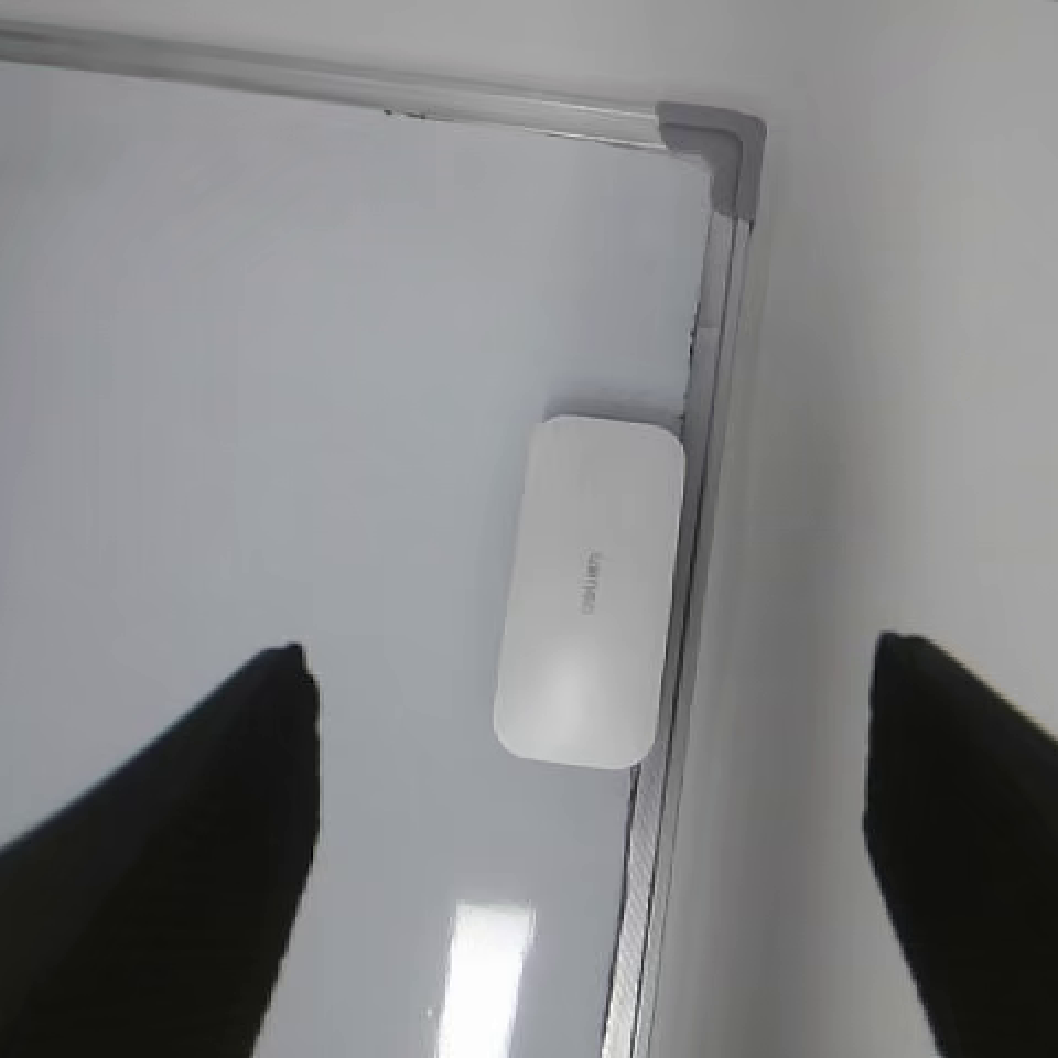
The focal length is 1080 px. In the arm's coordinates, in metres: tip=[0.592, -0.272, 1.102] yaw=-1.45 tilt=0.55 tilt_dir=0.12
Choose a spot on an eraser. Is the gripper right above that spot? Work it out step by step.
Eraser: at (591, 589)
Spot straight below the gripper: (577, 650)
Error right in the image ≈ 0.005 m
Error up in the image ≈ 0.023 m
Image right, in the arm's axes = (cos(yaw), sin(yaw)) = (cos(-1.45), sin(-1.45)) = (0.121, -0.993)
Image up, in the arm's axes = (-sin(yaw), cos(yaw)) = (0.993, 0.121)
Move = error right × image right + error up × image up = 0.005 × (0.121, -0.993) + 0.023 × (0.993, 0.121) = (0.023, -0.002) m
Target = tip + move = (0.592, -0.272) + (0.023, -0.002) = (0.615, -0.274) m
Distance to move = √(0.023² + (-0.002)²) = 0.023 m
Lined up (within 0.02 m)? 0.023 ≥ 0.02, so no
